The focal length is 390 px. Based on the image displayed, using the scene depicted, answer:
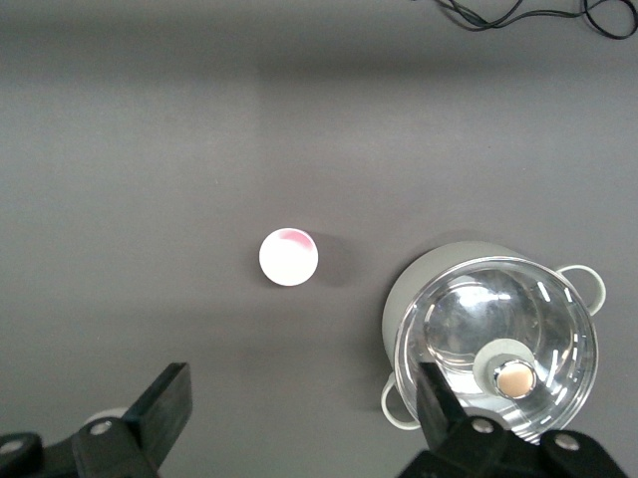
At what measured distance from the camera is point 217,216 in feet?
1.92

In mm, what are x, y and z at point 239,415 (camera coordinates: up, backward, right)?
(-284, -620, -132)

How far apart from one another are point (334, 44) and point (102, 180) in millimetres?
403

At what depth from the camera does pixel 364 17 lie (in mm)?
544

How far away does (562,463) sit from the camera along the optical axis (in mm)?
88

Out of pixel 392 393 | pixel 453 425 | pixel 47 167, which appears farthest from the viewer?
pixel 47 167

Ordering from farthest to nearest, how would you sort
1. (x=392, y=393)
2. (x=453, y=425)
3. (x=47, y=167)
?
(x=47, y=167) > (x=392, y=393) > (x=453, y=425)

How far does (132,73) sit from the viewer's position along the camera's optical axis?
0.57 meters

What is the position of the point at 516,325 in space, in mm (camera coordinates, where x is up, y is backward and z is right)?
(-119, -540, 275)

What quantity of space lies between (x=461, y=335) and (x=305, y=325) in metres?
0.23

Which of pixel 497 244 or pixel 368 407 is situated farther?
pixel 368 407

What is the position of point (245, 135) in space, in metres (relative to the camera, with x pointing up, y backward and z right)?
(0.155, -0.570, -0.112)

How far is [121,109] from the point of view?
57.2cm

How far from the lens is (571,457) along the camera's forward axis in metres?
0.09

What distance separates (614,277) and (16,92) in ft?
3.08

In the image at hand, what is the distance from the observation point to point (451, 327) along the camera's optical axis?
1.811 feet

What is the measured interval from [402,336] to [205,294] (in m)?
0.31

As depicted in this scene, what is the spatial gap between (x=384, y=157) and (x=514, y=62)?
0.23 meters

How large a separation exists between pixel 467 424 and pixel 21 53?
29.43 inches

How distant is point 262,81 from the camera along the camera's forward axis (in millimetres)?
560

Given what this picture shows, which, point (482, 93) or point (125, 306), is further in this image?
point (125, 306)

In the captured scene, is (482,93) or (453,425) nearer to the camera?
(453,425)

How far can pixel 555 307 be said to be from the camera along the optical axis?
1.601ft
